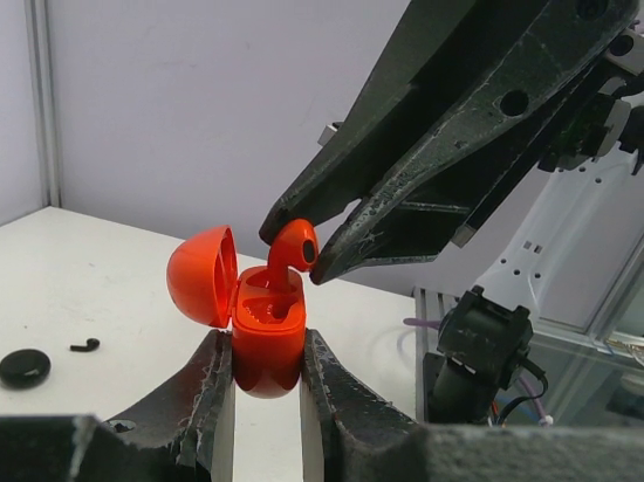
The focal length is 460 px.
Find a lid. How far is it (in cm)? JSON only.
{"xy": [203, 266], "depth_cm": 12.3}
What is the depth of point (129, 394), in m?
0.479
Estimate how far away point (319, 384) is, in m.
0.096
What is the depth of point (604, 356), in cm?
70.6
